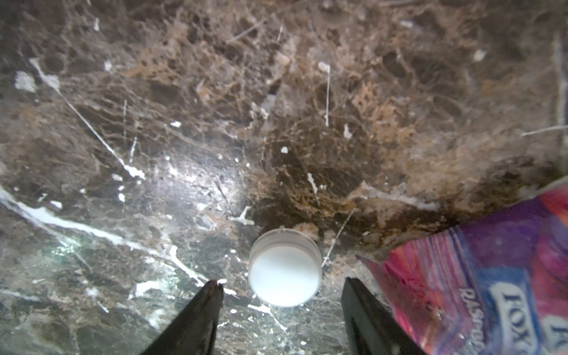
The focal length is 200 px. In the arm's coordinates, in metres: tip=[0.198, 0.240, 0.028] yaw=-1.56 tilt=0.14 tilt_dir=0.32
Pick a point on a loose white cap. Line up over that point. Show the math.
Loose white cap: pixel (284, 270)
Where the gripper would land: (285, 273)
Error right in the picture ≈ 0.000 m
Error up in the picture ≈ 0.002 m
Picture right, in the arm's axes = (cos(yaw), sin(yaw)) = (cos(-1.56), sin(-1.56)) = (0.011, -1.000)
Picture up, in the arm's axes = (-sin(yaw), cos(yaw)) = (1.000, 0.011)
Move = error right * picture right + error up * picture up = 0.000 * (0.011, -1.000) + 0.002 * (1.000, 0.011) = (0.002, 0.000) m
Goal = tip + move = (0.198, 0.240) + (0.002, 0.000) = (0.200, 0.240) m
Distance to move = sqrt(0.002^2 + 0.000^2) = 0.002 m
Lined up before moving (within 0.02 m)? 0.002 < 0.02, so yes
